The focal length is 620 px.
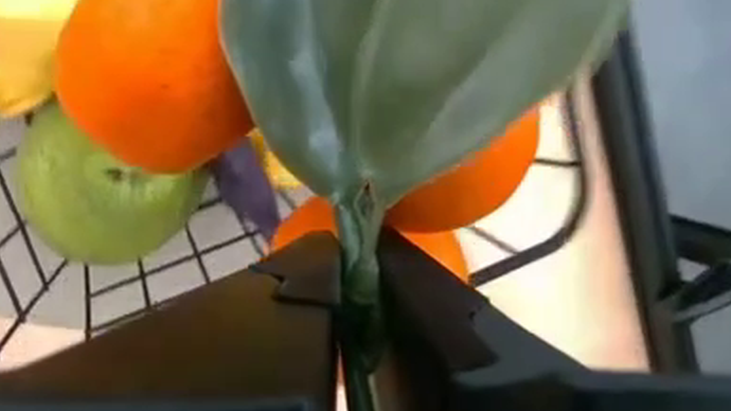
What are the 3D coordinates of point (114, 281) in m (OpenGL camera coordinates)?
(-0.126, -0.038, -0.296)

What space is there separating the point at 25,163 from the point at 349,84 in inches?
7.26

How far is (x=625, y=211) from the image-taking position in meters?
0.398

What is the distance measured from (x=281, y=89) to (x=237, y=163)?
151 mm

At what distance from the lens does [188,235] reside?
0.301 m

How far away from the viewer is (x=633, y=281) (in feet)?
1.388

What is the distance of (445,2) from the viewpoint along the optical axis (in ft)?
0.288

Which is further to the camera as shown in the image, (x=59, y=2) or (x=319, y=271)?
(x=59, y=2)

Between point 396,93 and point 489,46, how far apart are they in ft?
0.049

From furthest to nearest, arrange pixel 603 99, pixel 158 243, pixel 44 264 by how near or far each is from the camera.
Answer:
pixel 603 99 > pixel 44 264 > pixel 158 243

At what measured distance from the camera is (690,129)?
153.4 centimetres

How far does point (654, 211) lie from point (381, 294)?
351mm

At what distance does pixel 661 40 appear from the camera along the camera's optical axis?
1.435 m

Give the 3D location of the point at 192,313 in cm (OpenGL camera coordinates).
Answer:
(-1.7, -1.1, -6.0)

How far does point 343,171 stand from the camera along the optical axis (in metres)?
0.093

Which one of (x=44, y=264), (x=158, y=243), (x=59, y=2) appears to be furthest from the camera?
(x=44, y=264)

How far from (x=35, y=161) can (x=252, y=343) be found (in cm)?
20.5

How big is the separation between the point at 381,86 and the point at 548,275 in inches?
13.06

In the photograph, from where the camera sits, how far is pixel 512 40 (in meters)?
0.090

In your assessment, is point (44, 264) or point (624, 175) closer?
point (44, 264)

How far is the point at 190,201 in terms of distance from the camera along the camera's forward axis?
0.246 m

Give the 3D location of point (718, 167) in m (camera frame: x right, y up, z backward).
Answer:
(0.839, 0.096, -1.593)

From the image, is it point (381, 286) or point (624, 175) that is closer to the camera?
point (381, 286)
